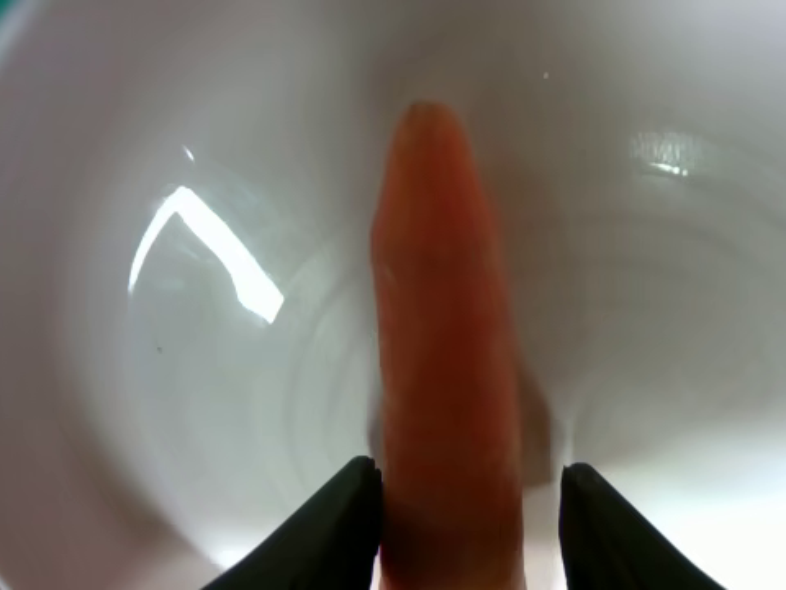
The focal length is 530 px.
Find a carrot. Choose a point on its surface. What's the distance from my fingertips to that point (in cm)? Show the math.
Where the fingertips would meet: pixel (468, 485), depth ≈ 9.5 cm
Carrot: pixel (451, 543), depth ≈ 8.4 cm
Forward = object depth - fingertip depth = 8.4 - 9.5 = -1.1 cm
Right of the fingertips ≈ -0.3 cm
Down from the fingertips ≈ 0.5 cm
Total distance = √(forward² + right² + down²) = √((-1.1)² + (-0.3)² + 0.5²) = 1.2 cm
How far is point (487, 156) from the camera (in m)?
0.076
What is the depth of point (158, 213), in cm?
7.5
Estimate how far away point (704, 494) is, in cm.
11.0
